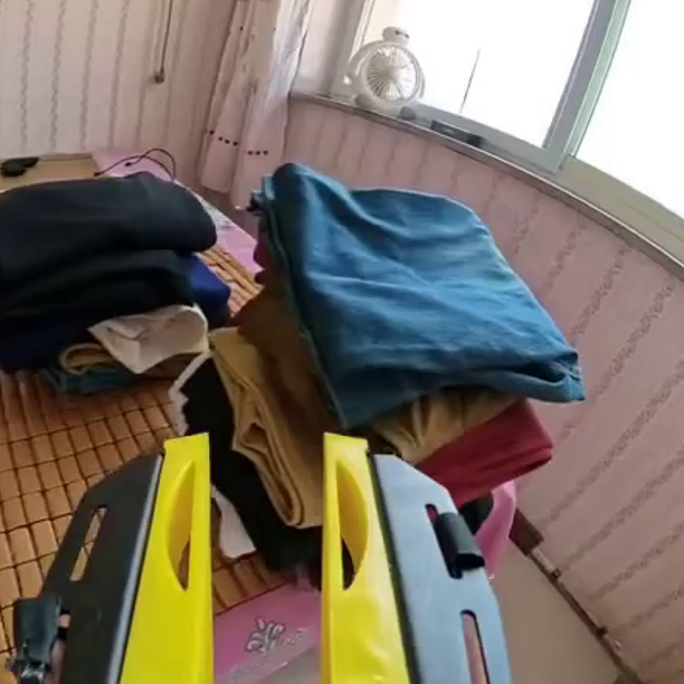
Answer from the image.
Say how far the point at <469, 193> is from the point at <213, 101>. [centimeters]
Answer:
132.2
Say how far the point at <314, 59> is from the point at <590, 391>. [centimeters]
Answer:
160.2
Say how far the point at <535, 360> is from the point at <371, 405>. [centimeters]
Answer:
11.7
